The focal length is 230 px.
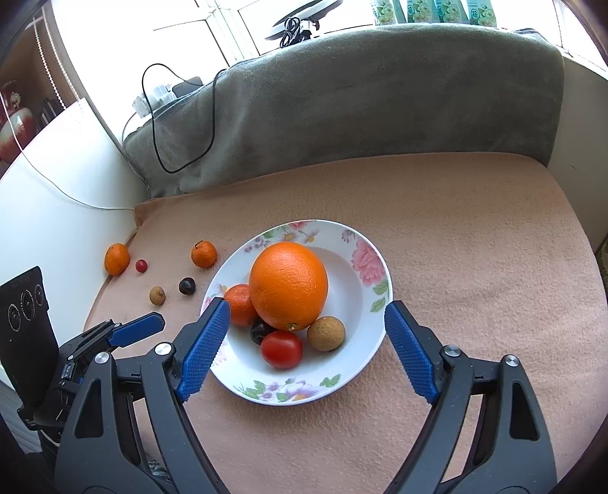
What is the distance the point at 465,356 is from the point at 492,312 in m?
0.122

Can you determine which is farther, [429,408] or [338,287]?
[338,287]

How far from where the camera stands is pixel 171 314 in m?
0.269

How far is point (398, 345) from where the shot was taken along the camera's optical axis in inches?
3.63

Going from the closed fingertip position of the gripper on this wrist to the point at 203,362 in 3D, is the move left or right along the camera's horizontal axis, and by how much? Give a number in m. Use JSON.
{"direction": "left", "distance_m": 0.042}

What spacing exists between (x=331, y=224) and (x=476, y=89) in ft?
0.798

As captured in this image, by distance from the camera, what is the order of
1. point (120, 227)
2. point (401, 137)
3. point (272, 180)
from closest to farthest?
1. point (401, 137)
2. point (272, 180)
3. point (120, 227)

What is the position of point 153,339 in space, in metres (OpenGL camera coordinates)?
(-0.204, -0.133, -0.246)

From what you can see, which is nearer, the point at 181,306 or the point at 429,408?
the point at 429,408

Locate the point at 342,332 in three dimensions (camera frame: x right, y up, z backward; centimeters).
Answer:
(2.8, -6.9, -16.6)

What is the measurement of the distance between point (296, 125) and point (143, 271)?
0.366m

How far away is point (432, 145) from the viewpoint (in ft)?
0.863

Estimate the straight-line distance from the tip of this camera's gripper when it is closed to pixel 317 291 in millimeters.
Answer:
41

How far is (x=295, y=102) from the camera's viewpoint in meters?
0.255

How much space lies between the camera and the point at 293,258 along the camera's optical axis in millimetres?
173

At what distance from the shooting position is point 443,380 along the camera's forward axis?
0.191 ft

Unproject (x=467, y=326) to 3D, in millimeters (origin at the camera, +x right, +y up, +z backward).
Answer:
(127, -68, -143)

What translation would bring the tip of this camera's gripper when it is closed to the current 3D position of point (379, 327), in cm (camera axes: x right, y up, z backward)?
(5.0, -2.4, -2.0)

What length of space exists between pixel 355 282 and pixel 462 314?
0.097m

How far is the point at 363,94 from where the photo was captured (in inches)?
9.12

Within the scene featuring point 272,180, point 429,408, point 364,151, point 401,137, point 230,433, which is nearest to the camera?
point 429,408

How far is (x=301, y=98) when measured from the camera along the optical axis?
25.0 centimetres

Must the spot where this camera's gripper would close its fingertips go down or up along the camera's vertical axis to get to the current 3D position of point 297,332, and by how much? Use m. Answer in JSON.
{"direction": "down", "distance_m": 0.042}

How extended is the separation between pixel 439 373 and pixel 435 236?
0.573 feet

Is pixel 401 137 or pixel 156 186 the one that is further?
pixel 156 186

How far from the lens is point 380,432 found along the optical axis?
11.8cm

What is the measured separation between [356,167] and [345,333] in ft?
0.739
